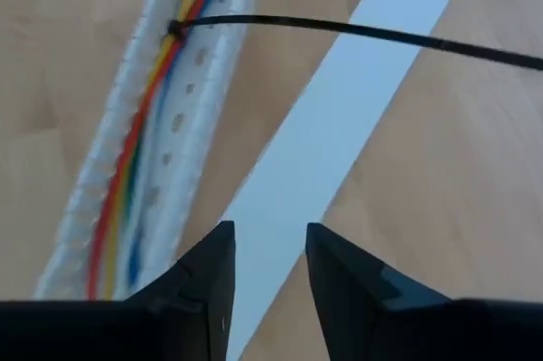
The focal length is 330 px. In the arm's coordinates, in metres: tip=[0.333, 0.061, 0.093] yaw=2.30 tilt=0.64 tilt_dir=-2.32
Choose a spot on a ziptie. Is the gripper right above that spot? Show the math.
Ziptie: at (366, 34)
Where the gripper would land: (265, 254)
Error right in the picture ~ 0.074 m
Error up in the picture ~ 0.152 m
Picture right, in the arm's axes = (cos(yaw), sin(yaw)) = (cos(2.30), sin(2.30)) = (-0.666, 0.746)
Picture up, in the arm's axes = (-sin(yaw), cos(yaw)) = (-0.746, -0.666)
Move = error right * picture right + error up * picture up = 0.074 * (-0.666, 0.746) + 0.152 * (-0.746, -0.666) = (-0.163, -0.046) m
New position = tip + move = (0.333, 0.061) + (-0.163, -0.046) = (0.170, 0.015) m
Distance to move = sqrt((-0.163)**2 + (-0.046)**2) = 0.169 m
Lined up (within 0.02 m)? 0.169 >= 0.02, so no
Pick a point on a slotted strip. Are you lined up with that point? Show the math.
Slotted strip: at (189, 130)
Where the gripper would land: (265, 254)
Error right in the picture ~ -0.051 m
Error up in the picture ~ 0.081 m
Picture right, in the arm's axes = (cos(yaw), sin(yaw)) = (cos(2.30), sin(2.30)) = (-0.666, 0.746)
Picture up, in the arm's axes = (-sin(yaw), cos(yaw)) = (-0.746, -0.666)
Move = error right * picture right + error up * picture up = -0.051 * (-0.666, 0.746) + 0.081 * (-0.746, -0.666) = (-0.026, -0.092) m
New position = tip + move = (0.333, 0.061) + (-0.026, -0.092) = (0.307, -0.031) m
Distance to move = sqrt((-0.026)**2 + (-0.092)**2) = 0.096 m
Lined up (within 0.02 m)? 0.096 >= 0.02, so no
